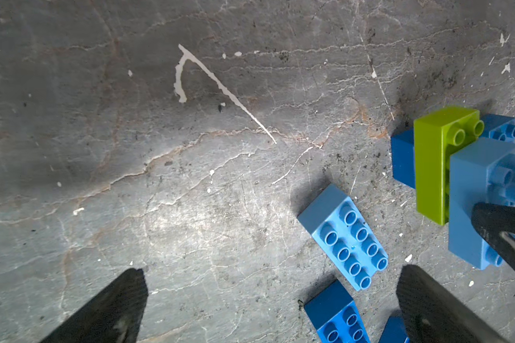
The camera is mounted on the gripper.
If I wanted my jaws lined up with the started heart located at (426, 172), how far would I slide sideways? right: 97 millimeters
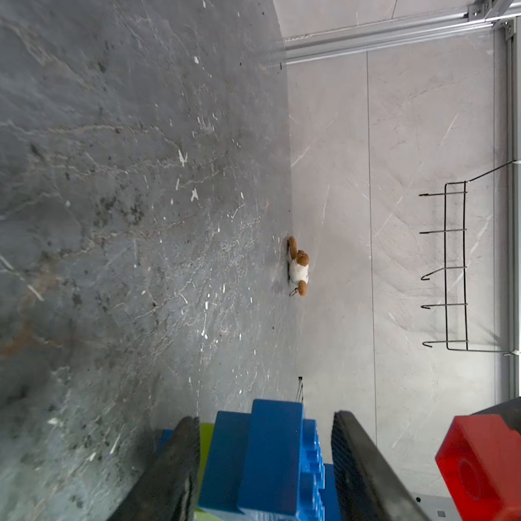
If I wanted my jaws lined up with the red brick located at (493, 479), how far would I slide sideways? right: 77 millimeters
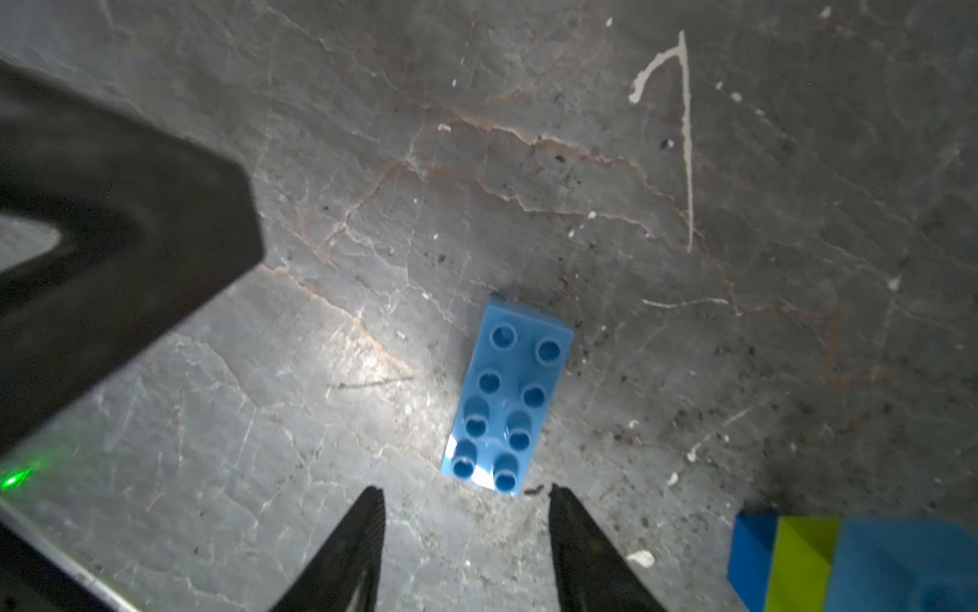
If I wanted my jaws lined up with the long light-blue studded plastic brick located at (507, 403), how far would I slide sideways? right: 12 millimeters
